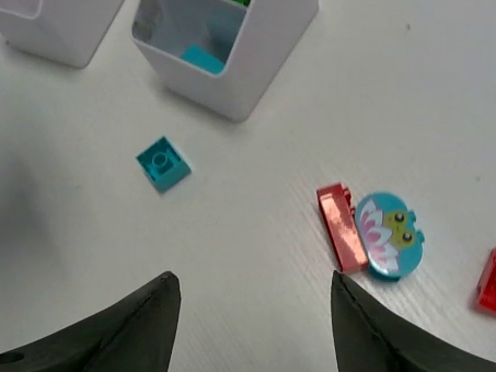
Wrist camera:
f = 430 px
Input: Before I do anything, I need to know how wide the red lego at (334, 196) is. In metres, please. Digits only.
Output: 0.020
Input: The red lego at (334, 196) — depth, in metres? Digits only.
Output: 0.317
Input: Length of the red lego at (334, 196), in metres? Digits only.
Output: 0.067
